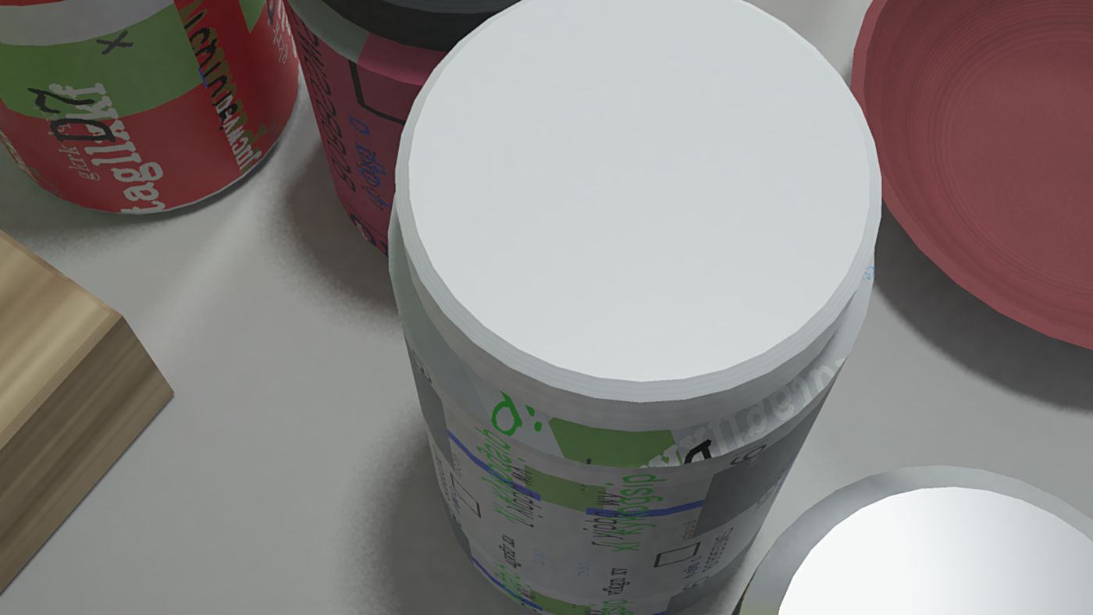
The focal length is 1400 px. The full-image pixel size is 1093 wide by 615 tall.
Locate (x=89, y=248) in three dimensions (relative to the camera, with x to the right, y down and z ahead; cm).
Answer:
(-10.7, -1.4, 32.9)

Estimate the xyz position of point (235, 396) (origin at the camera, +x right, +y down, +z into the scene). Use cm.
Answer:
(-7.0, 2.0, 31.3)

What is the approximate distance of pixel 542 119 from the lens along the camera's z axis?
19.0cm

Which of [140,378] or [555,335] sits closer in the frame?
[555,335]

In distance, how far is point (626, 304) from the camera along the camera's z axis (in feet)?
0.586

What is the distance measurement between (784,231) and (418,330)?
0.053m

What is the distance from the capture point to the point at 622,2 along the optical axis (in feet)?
0.650

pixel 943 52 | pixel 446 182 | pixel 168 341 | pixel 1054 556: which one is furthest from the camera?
pixel 943 52

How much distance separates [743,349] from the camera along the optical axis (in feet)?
0.578

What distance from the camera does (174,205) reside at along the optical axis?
0.327m

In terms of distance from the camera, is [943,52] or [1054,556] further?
[943,52]

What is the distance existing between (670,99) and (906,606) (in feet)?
0.243

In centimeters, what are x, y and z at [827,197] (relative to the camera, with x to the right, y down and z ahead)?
(3.7, -1.4, 18.5)

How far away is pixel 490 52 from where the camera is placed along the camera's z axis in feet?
0.639

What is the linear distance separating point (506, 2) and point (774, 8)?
14.5cm

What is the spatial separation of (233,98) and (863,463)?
6.28 inches

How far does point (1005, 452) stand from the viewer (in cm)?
30.8

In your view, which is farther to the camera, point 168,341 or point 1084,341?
point 168,341

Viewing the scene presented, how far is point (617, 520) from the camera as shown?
0.701 ft

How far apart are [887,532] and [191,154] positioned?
200 millimetres

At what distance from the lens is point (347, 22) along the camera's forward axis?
247 mm

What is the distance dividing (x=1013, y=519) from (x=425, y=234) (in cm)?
8.1

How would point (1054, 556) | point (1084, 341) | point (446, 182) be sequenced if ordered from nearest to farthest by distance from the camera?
point (1054, 556) → point (446, 182) → point (1084, 341)
